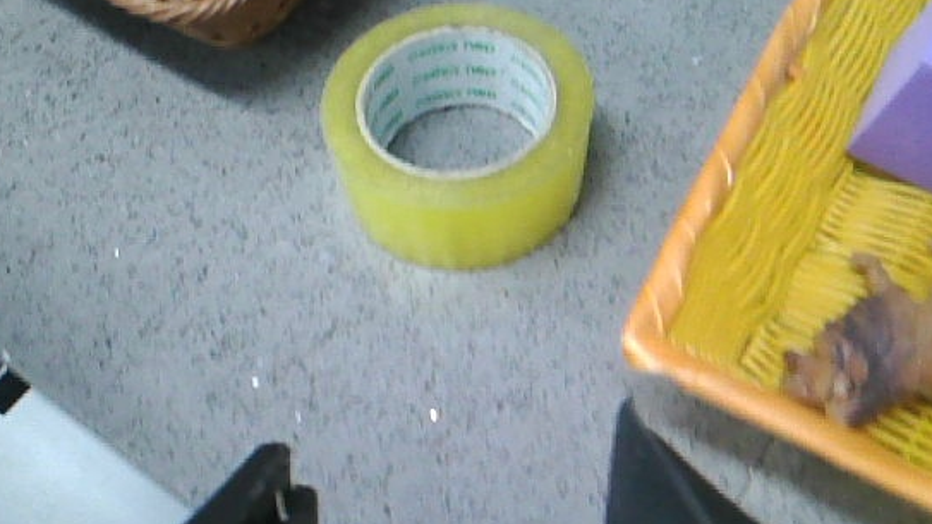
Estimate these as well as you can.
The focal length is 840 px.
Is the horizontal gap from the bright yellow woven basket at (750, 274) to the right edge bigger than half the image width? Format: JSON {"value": "no"}
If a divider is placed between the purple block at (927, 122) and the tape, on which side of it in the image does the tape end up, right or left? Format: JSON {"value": "left"}
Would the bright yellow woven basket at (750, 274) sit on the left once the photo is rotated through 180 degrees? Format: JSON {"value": "yes"}
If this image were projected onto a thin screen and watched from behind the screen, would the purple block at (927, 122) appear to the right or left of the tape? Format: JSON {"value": "left"}
